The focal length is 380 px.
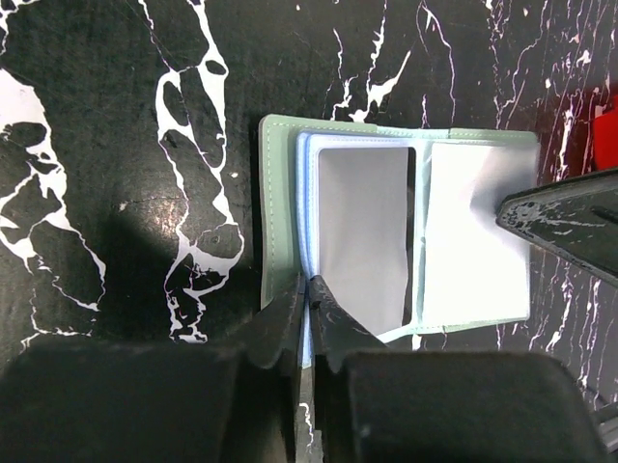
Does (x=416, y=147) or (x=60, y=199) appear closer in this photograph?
(x=60, y=199)

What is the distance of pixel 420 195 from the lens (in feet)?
0.591

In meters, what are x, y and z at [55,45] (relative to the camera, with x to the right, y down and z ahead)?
(-0.073, -0.054, 0.107)

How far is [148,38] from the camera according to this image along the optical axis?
11.9 cm

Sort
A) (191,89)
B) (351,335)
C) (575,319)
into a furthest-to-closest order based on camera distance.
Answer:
(575,319) → (191,89) → (351,335)

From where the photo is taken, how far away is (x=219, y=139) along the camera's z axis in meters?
0.135

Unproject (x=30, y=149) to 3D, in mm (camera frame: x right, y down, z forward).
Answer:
(-80, -25, 106)

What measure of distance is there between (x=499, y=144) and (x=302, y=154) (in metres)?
0.111

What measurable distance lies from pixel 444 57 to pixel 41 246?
0.638 feet

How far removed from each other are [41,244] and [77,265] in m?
0.011

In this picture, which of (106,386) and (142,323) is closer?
(106,386)

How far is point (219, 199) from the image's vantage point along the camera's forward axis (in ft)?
0.451

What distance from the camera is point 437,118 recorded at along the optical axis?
19.4 cm

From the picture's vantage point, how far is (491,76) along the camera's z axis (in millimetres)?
214

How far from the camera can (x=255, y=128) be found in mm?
142

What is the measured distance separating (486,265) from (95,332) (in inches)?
7.06

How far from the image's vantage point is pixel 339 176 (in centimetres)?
15.2
